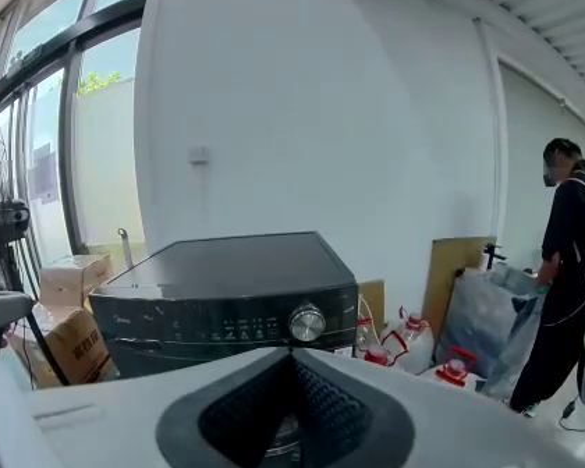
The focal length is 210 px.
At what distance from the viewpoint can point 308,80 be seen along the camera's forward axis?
945 millimetres

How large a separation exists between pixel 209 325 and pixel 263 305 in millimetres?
109

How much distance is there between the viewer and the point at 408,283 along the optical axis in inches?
48.27

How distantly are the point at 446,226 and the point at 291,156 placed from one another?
1.05m

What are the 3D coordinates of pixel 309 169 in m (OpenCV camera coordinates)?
(0.087, -0.328, 1.042)

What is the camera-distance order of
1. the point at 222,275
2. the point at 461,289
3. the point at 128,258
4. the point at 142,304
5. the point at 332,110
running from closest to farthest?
the point at 142,304 → the point at 222,275 → the point at 128,258 → the point at 332,110 → the point at 461,289

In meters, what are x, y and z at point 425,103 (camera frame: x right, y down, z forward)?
(0.765, -0.765, 0.999)

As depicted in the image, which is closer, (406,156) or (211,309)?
(211,309)

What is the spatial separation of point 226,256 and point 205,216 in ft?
1.86

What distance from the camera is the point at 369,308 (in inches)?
46.29

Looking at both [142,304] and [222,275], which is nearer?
[142,304]

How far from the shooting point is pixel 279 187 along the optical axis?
1050 mm

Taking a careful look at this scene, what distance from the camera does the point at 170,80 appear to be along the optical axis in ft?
2.94

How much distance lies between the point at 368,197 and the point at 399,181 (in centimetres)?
20.6

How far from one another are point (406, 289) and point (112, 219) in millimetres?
2155

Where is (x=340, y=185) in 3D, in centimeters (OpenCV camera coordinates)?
(24.9, -25.2, 106.9)

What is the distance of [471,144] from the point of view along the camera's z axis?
1.07m

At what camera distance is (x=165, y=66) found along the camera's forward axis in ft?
2.86

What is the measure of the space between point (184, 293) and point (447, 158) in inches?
57.70

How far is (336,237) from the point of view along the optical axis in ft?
3.69

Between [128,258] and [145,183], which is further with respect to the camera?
[145,183]

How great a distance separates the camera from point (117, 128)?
1179 mm

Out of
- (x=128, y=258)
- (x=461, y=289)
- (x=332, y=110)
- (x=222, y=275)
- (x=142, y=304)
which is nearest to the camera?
(x=142, y=304)
